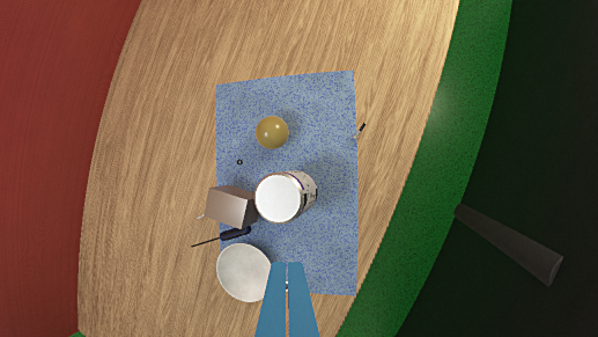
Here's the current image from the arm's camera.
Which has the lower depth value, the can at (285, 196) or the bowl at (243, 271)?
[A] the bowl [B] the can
[B]
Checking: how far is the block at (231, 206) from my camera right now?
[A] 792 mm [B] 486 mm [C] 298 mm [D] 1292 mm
[B]
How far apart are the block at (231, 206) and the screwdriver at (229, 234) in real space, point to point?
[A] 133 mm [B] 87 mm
[B]
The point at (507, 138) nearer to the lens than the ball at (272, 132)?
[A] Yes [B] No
[B]
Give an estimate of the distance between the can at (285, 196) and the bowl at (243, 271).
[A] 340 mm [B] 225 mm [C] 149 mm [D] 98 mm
[B]
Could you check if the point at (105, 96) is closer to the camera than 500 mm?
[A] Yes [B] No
[B]
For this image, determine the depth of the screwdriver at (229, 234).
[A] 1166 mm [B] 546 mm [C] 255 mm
[B]
